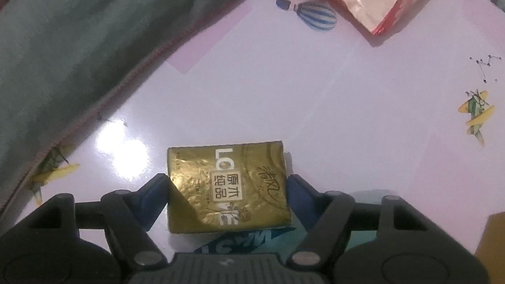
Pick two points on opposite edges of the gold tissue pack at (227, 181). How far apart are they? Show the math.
Physical size: about 4.6 cm
Opposite edges: (225, 145), (230, 230)
Size in the image = sqrt((230 - 225)^2 + (230 - 145)^2) = 85 px
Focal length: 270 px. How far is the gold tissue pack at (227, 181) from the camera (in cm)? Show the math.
Distance from the camera = focal length * physical size / size in the image = 270 * 4.6 / 85 = 14.6 cm
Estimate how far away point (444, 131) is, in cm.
18.7
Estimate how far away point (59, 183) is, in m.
0.20
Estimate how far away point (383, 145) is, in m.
0.19
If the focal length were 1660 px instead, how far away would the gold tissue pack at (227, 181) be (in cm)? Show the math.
Distance from the camera = focal length * physical size / size in the image = 1660 * 4.6 / 85 = 89.8 cm
